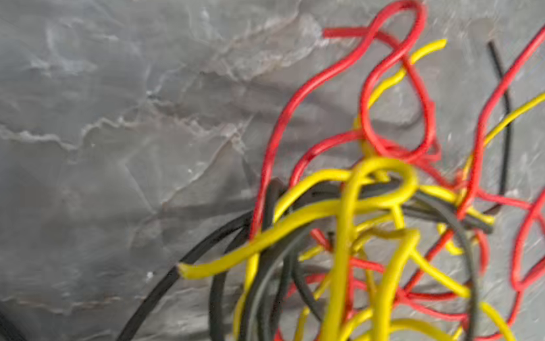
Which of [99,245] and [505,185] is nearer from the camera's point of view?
[99,245]

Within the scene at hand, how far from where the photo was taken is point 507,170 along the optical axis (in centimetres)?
23.7

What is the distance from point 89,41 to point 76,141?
0.079 ft

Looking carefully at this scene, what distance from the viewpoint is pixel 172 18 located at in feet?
0.436

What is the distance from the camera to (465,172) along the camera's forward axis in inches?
8.50

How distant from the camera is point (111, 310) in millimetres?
119

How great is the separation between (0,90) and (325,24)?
0.105 metres

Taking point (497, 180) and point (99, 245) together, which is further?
point (497, 180)

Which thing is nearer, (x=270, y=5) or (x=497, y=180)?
(x=270, y=5)

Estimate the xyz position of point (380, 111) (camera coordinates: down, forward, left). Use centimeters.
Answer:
(-2.1, 18.2, -4.4)

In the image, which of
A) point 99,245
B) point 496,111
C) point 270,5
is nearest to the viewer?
point 99,245

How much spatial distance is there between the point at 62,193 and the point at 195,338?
0.055 metres

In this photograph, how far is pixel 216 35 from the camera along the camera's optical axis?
0.463ft

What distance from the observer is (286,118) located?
0.153 m

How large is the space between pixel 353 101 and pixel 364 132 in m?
0.022

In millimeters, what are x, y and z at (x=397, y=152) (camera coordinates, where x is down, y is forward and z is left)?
(-6, 184, -51)

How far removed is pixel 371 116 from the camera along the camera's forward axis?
0.179 metres

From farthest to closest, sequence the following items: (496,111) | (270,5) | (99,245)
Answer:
(496,111) → (270,5) → (99,245)

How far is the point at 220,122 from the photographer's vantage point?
14.0cm

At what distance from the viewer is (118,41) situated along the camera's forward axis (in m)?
0.124

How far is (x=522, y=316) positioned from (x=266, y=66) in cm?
21.4

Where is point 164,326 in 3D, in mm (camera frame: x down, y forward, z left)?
(43, 128, 32)
